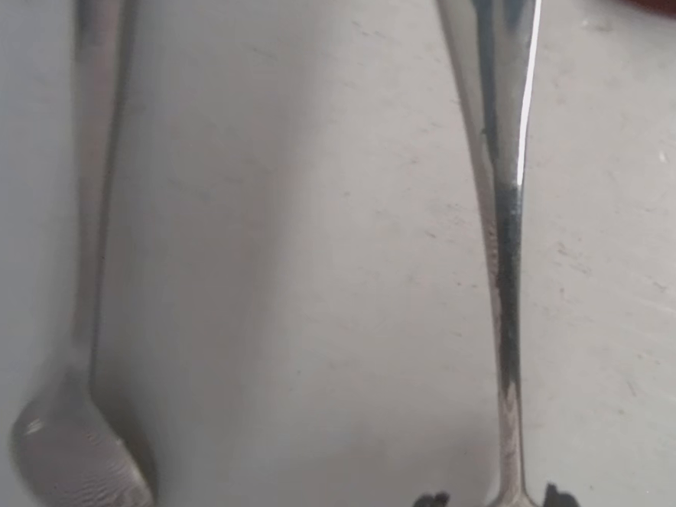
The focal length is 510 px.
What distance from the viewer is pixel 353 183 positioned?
0.349 feet

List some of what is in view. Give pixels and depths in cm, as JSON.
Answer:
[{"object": "small shiny silver spoon", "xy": [494, 119], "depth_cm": 9.2}, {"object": "matt silver spoon", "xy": [100, 119], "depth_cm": 12.1}]

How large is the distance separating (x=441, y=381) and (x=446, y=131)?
53 millimetres

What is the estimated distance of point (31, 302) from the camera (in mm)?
146

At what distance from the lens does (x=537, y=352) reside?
10.6 centimetres

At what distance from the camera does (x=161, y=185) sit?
0.12m

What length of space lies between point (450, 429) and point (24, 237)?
0.349 feet

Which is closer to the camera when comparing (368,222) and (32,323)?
(368,222)

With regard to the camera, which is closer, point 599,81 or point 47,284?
point 599,81

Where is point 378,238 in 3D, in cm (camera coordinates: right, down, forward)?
(1.0, -0.3, 10.9)

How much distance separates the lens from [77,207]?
0.13 meters

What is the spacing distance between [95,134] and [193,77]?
26 millimetres

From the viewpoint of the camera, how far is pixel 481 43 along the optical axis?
3.46 inches

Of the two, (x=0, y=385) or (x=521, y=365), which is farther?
(x=0, y=385)

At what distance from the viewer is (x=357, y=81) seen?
0.10 meters

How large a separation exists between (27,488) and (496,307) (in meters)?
0.14

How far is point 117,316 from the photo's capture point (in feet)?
0.46

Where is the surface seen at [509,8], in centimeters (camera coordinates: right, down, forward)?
(3.0, -4.1, 8.4)
